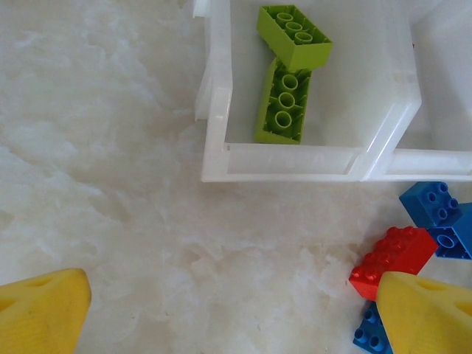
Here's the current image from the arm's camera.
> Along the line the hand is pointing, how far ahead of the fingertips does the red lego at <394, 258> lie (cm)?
Approx. 9.8 centimetres.
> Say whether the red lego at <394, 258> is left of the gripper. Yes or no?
No.
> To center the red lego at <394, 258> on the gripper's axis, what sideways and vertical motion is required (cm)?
Right by 12.0 centimetres, down by 7.4 centimetres.
